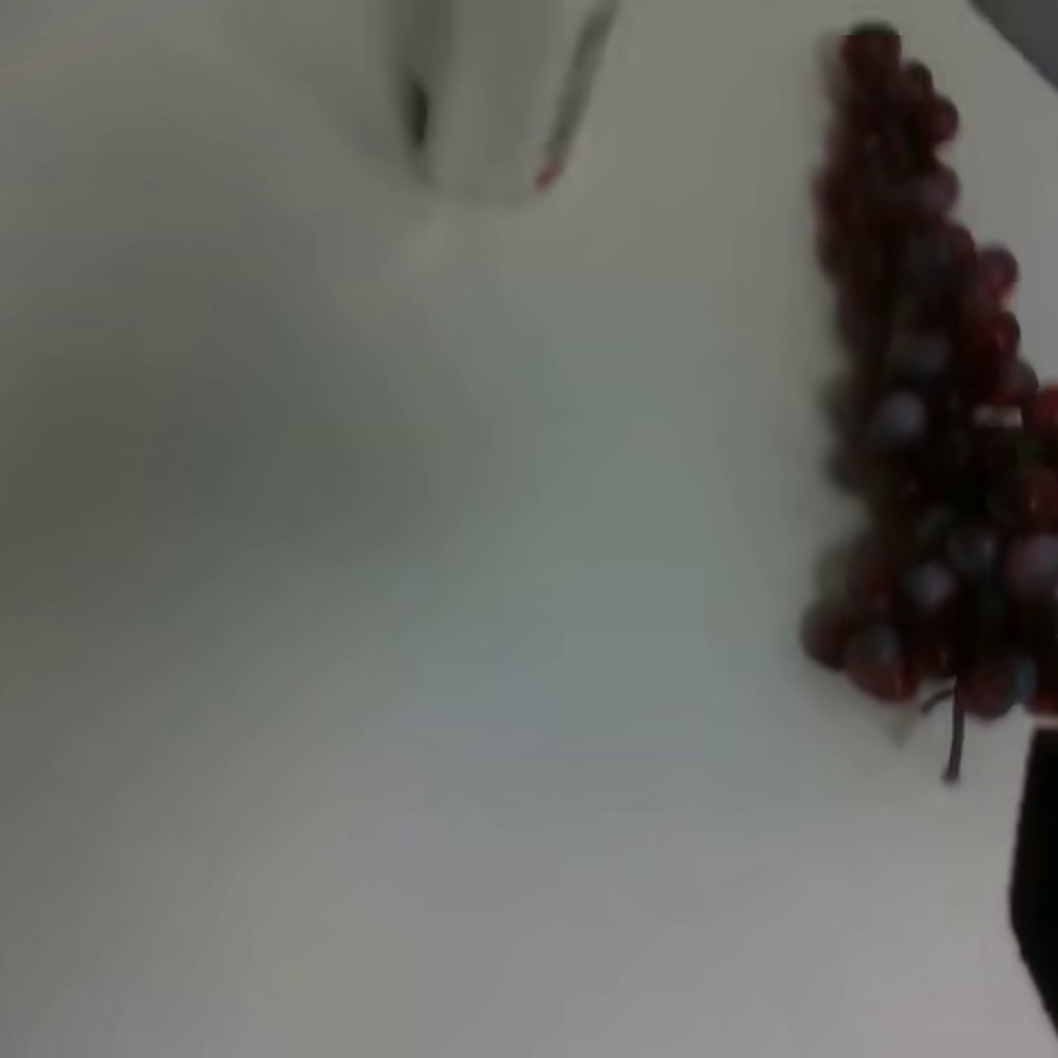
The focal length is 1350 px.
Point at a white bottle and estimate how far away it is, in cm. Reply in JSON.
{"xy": [503, 71], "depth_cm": 39.6}
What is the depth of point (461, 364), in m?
0.45
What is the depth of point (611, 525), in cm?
44.1
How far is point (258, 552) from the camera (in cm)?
41.1
